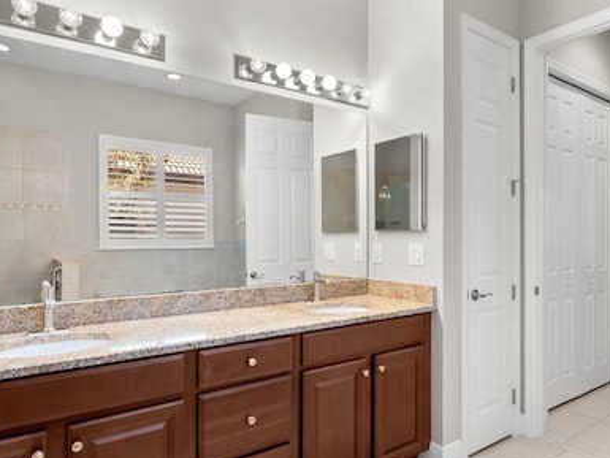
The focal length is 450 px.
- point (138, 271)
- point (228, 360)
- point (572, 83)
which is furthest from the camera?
point (572, 83)

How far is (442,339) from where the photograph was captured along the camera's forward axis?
2325 mm

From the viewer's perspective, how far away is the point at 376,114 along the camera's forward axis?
2768 millimetres

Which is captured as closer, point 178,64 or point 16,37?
point 16,37

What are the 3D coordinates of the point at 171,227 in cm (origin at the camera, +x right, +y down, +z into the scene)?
(-62, -1, 218)

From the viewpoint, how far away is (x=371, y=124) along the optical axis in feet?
9.20

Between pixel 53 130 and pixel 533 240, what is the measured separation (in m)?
2.56

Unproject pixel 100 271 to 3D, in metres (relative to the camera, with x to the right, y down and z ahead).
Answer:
(-0.87, 0.19, 2.00)

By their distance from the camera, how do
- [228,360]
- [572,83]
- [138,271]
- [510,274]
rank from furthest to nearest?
[572,83] > [510,274] > [138,271] > [228,360]

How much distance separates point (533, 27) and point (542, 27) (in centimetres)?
6

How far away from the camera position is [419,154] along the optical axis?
2427 millimetres

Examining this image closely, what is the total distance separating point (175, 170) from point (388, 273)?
52.3 inches

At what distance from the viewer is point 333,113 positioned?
2733mm

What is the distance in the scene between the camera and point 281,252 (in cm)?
254

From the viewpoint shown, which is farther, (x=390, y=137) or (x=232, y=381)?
(x=390, y=137)

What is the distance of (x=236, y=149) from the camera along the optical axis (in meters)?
2.37

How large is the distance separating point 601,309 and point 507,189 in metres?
1.67

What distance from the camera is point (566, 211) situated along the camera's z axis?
319 cm

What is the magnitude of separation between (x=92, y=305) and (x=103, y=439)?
652 millimetres

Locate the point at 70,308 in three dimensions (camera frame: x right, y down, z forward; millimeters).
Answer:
(-952, 326, 1922)

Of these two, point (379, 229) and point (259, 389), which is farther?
point (379, 229)

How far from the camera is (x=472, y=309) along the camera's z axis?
7.98 feet

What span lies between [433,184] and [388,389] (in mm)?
1086
